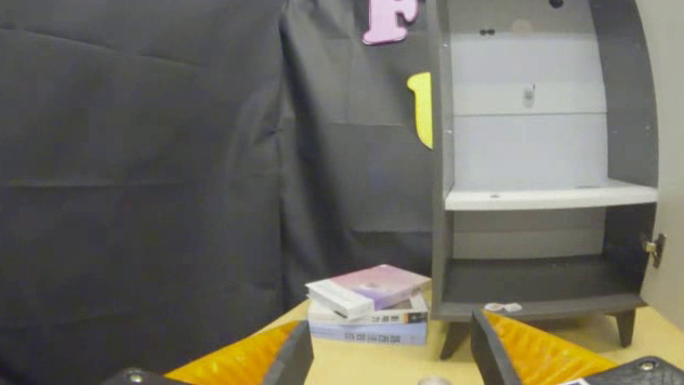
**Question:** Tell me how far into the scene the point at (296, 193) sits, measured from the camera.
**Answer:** Approximately 126.0 cm.

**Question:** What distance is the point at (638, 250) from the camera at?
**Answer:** Approximately 44.3 cm.

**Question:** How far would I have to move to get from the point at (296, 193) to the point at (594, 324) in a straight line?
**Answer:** Approximately 104.8 cm.

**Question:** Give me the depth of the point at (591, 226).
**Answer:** Approximately 64.4 cm.

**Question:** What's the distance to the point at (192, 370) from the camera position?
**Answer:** Approximately 10.2 cm.

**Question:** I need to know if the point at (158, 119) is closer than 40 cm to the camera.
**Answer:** No.

